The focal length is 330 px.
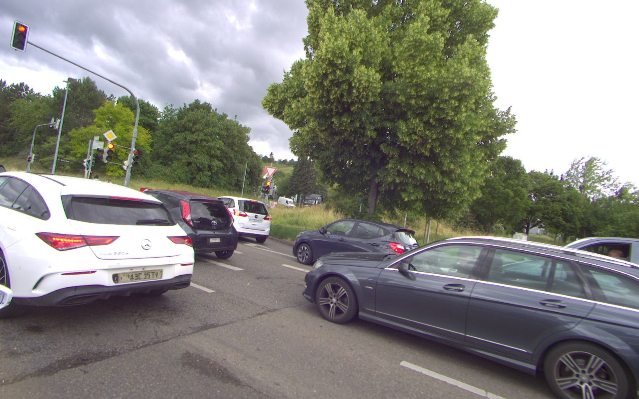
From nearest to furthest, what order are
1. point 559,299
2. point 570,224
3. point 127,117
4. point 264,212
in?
1. point 559,299
2. point 264,212
3. point 570,224
4. point 127,117

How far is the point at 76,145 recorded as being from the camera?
161 ft

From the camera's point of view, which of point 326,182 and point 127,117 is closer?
point 326,182

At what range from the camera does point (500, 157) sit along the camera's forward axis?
539 inches

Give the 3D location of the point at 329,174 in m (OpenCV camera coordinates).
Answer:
(0.42, -1.58, 15.76)

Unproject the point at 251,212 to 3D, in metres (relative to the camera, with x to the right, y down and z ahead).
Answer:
(-2.60, 0.17, 12.35)

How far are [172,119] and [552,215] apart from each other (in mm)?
66070

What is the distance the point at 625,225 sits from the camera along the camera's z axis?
99.1 feet

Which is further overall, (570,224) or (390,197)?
(570,224)

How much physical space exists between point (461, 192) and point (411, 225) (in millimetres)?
20907

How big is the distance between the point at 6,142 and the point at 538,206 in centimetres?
8705

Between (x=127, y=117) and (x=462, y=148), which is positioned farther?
(x=127, y=117)

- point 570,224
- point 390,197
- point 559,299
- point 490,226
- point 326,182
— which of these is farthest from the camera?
point 570,224

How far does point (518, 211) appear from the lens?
1403 inches

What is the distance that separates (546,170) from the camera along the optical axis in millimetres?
46846

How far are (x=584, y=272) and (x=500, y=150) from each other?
1108 cm

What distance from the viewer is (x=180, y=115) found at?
2376 inches

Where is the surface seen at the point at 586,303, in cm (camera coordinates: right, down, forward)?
(258, 88, 318)

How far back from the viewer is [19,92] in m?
60.3

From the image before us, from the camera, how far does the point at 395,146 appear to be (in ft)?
36.8

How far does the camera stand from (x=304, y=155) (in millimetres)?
13604

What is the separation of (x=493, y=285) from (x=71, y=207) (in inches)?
177

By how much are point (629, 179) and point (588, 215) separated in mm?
12666
